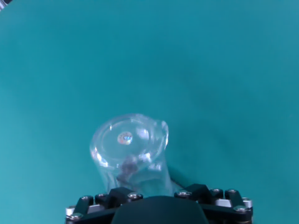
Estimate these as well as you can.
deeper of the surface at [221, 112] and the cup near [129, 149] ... surface at [221, 112]
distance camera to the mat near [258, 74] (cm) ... 40.3
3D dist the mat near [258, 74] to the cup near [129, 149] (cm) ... 23.4
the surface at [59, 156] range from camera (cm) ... 44.0
